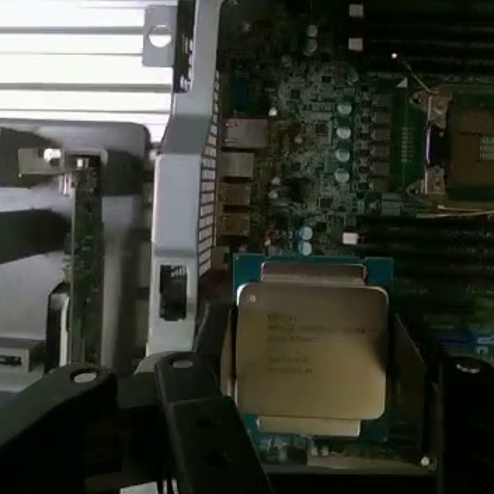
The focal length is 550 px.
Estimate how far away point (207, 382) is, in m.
0.098
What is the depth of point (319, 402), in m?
0.135
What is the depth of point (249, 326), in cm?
13.8
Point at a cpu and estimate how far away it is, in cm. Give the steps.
Location: (313, 354)
Opposite edges: (306, 435), (312, 258)
Size in pixels = sqrt((312 - 306)**2 + (435 - 258)**2) = 177 px
Actual size ~ 4.3 cm
Depth = focal length * actual size / size in pixels = 550 * 4.3 / 177 = 13.4 cm
